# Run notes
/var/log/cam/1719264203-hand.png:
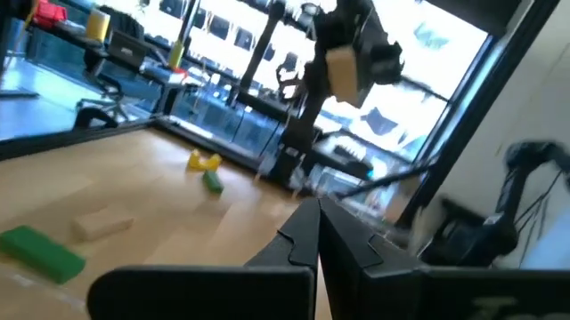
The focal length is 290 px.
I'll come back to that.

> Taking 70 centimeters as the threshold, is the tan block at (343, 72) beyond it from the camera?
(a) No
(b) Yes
(a)
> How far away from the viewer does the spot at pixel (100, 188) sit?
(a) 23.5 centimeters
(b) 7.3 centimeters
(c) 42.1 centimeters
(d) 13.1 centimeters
(c)
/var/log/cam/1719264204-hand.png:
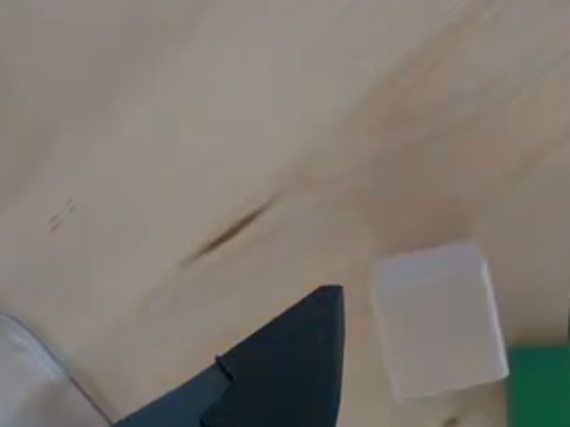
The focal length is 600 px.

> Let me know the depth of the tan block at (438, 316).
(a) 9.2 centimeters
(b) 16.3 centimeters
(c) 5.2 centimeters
(b)
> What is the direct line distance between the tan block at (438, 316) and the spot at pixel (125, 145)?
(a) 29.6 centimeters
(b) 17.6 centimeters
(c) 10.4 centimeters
(c)
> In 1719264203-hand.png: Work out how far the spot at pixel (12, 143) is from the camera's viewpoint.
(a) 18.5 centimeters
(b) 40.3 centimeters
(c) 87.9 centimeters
(b)
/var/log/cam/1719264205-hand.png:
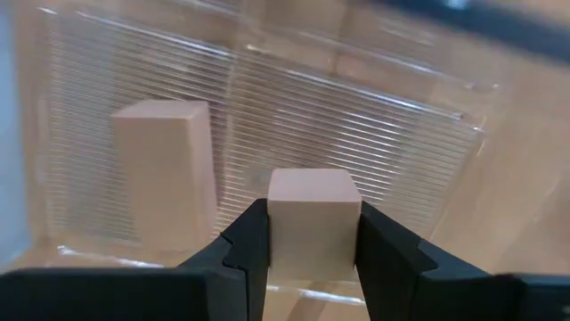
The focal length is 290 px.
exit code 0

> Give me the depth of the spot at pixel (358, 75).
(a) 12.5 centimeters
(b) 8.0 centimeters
(a)
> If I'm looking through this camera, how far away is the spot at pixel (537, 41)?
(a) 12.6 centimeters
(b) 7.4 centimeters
(a)
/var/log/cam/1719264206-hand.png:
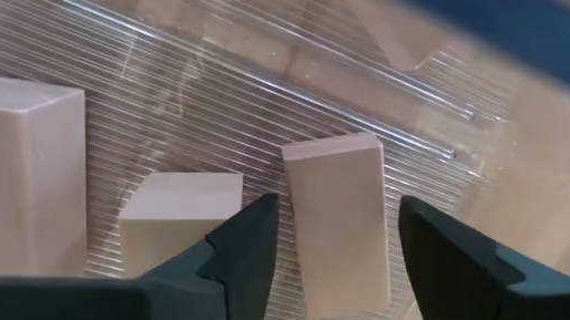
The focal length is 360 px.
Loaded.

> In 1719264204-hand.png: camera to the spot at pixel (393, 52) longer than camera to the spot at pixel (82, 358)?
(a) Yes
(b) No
(b)
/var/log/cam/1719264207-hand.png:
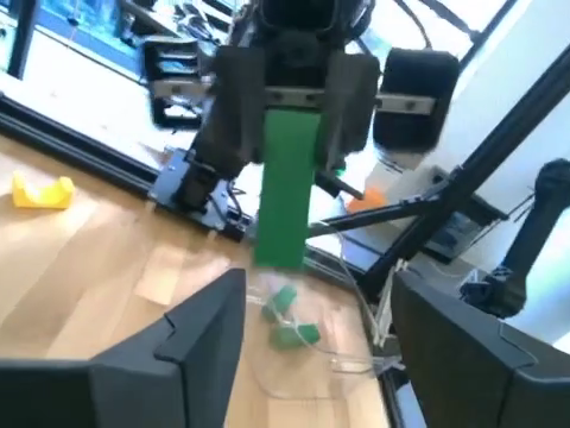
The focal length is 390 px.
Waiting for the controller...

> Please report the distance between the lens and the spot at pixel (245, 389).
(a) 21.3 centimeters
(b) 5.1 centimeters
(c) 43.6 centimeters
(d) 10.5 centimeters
(c)
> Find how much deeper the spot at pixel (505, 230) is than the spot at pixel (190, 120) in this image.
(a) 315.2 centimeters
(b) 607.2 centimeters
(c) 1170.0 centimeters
(a)
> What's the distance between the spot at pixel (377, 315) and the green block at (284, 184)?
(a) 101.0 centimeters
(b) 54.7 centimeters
(b)
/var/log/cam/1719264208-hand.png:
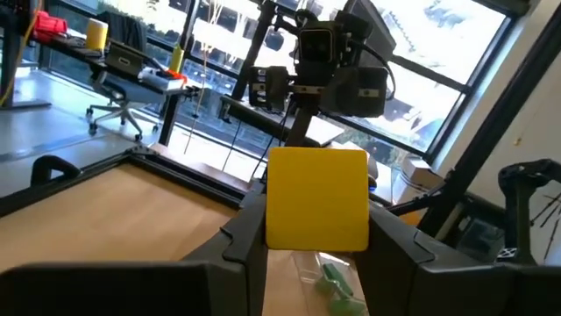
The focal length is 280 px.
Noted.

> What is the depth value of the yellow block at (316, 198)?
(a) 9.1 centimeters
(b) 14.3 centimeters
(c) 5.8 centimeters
(a)
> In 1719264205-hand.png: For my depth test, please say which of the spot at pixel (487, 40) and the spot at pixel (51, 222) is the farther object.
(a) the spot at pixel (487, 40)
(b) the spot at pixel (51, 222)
(b)
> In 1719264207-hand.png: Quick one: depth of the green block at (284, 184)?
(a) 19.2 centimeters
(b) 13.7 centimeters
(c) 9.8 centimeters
(a)
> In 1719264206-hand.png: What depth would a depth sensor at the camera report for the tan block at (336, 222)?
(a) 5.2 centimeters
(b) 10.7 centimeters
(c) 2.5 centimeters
(b)
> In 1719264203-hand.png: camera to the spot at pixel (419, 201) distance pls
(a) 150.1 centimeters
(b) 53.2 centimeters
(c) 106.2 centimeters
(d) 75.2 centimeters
(d)
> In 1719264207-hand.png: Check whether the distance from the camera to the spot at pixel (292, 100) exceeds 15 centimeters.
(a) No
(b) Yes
(b)
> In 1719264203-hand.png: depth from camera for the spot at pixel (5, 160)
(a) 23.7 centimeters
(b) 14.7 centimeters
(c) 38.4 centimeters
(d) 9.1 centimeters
(c)
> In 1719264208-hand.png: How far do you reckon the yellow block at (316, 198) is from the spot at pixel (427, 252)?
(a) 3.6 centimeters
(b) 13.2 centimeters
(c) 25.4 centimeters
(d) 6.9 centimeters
(a)
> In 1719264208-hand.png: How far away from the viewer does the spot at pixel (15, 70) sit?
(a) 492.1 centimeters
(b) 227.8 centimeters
(b)
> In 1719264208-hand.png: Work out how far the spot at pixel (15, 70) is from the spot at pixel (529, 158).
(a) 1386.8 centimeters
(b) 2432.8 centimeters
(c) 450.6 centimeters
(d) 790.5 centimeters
(c)
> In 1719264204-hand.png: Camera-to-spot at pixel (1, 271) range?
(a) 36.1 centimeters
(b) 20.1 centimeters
(b)
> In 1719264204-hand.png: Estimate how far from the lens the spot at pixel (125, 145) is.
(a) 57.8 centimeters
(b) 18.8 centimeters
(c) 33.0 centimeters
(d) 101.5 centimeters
(b)
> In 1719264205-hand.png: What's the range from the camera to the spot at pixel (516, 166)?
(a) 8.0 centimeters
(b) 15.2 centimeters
(b)
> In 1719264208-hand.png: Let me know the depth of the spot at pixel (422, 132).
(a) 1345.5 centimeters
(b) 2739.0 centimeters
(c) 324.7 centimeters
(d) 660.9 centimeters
(c)
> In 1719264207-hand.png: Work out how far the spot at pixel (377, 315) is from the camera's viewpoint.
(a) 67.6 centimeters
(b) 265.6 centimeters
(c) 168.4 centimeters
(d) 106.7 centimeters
(a)
